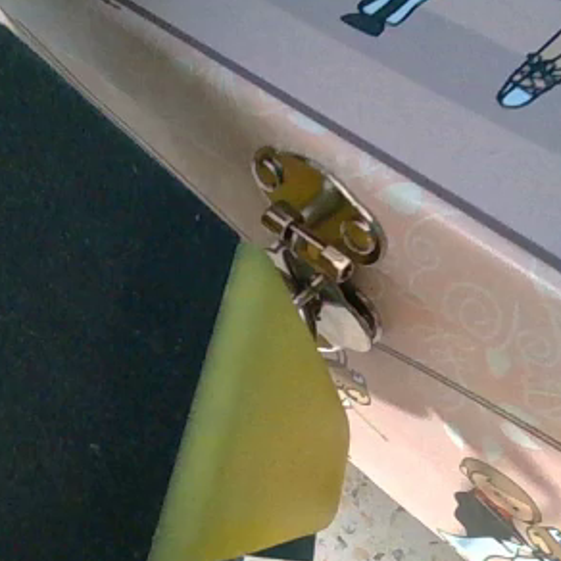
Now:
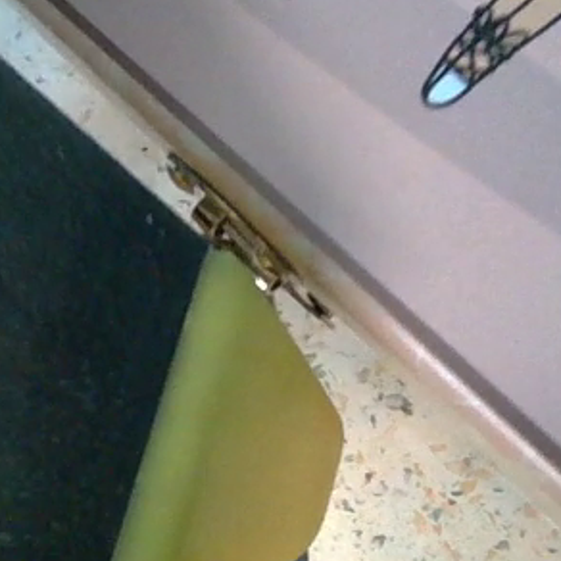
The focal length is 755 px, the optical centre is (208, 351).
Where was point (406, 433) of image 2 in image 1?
hidden
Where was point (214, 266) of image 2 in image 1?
moved
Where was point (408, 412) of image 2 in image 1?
hidden
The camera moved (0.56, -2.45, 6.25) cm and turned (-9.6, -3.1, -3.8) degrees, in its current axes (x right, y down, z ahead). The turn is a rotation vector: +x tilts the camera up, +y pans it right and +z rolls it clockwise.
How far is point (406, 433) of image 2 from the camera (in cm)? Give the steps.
In image 1: hidden, so can't triangulate
Depth by eye: about 15.0 cm
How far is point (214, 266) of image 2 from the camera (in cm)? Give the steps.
In image 1: it moved, so can't triangulate
Depth by eye: about 6.0 cm
